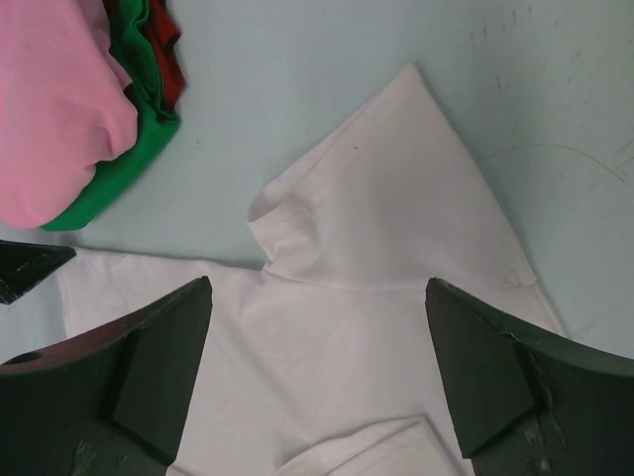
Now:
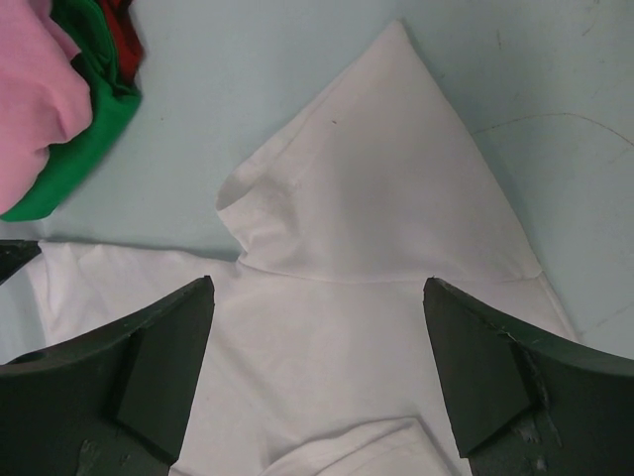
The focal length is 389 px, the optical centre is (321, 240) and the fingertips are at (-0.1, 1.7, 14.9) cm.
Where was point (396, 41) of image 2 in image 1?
[411, 81]
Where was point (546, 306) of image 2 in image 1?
[540, 310]
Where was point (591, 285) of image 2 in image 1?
[580, 291]
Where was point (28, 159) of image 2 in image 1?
[79, 173]
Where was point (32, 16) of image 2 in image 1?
[95, 51]
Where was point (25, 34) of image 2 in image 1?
[88, 66]
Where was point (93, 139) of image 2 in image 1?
[135, 158]
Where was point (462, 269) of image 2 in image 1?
[465, 276]
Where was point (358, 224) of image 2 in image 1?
[374, 237]
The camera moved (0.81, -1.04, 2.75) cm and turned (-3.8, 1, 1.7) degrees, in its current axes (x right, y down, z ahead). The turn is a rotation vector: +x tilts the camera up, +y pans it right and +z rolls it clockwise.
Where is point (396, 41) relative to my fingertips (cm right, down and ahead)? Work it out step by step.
Same point in image 1: (411, 81)
Lens distortion: small
Corrected for the turn = (411, 81) rotated by (3.8, -1, -1.7) degrees = (401, 48)
Shift in y = 48 - 41 = 7 px, too small to triangulate
Depth by eye ≈ 19.2 cm
Right of the camera = (x - centre x) * depth / focal length = (396 - 321) * 19.2 / 389 = 3.7 cm
Down from the camera = (y - centre y) * depth / focal length = (41 - 240) * 19.2 / 389 = -9.8 cm
Offset = (right, down, depth) - fingertips = (3.7, -9.8, 19.2) - (-0.1, 1.7, 14.9) = (3.8, -11.5, 4.3) cm
Would closing now pinch that exact spot? no
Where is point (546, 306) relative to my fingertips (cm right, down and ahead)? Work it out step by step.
Same point in image 1: (540, 310)
Lens distortion: small
Corrected for the turn = (540, 310) rotated by (3.8, -1, -1.7) degrees = (531, 277)
Shift in y = 277 - 306 = -29 px
Pixels from centre = 277 - 240 = 37 px
Depth = (focal length * move down - pixels from centre * move ahead) / shift = (389 * (-1.04) - 37 * 2.75) / (-29) = (-404.56 - 101.75) / (-29) = -506.31 / (-29) = 17.5 cm
Right of the camera = (x - centre x) * depth / focal length = (546 - 321) * 17.5 / 389 = 10.1 cm
Down from the camera = (y - centre y) * depth / focal length = (306 - 240) * 17.5 / 389 = 3.0 cm
Offset = (right, down, depth) - fingertips = (10.1, 3.0, 17.5) - (-0.1, 1.7, 14.9) = (10.2, 1.3, 2.6) cm
Would closing now pinch that exact spot? no
